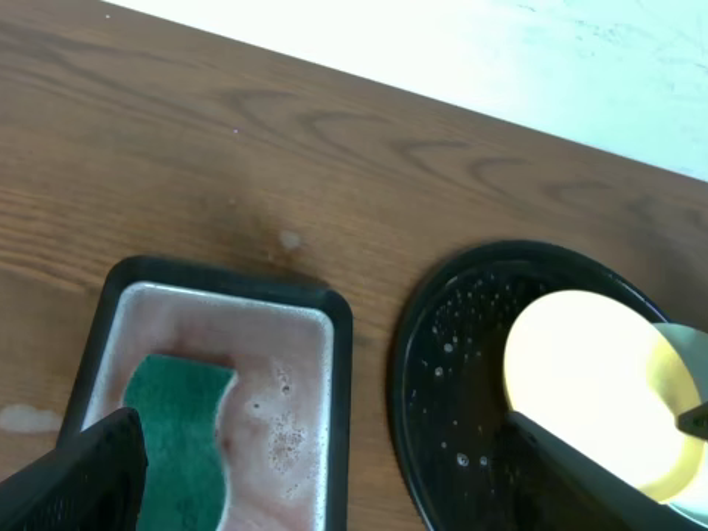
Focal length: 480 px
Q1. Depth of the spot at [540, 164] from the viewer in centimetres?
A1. 62.4

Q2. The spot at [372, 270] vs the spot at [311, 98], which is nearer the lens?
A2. spot at [372, 270]

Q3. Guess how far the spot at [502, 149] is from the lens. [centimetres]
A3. 61.5

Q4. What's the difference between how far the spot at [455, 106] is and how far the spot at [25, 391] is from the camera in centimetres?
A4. 31.2

